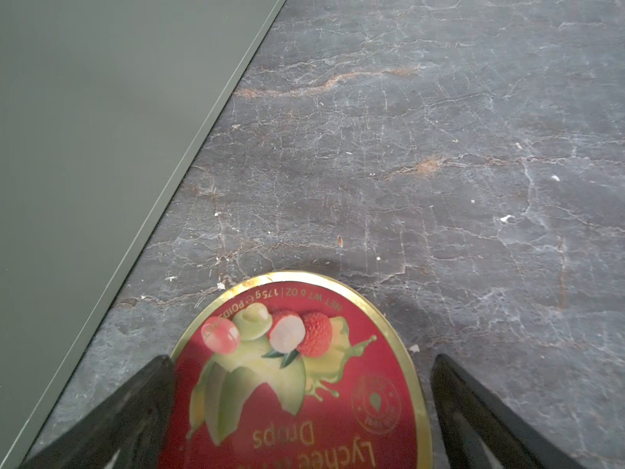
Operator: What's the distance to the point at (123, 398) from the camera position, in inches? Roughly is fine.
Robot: 3 inches
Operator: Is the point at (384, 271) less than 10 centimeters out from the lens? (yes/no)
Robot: no
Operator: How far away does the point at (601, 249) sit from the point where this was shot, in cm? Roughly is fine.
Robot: 15 centimeters
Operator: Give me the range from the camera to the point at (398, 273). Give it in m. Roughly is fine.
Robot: 0.15 meters
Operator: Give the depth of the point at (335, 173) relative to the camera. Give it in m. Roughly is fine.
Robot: 0.19 meters
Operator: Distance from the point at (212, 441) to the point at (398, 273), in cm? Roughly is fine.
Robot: 11 centimeters
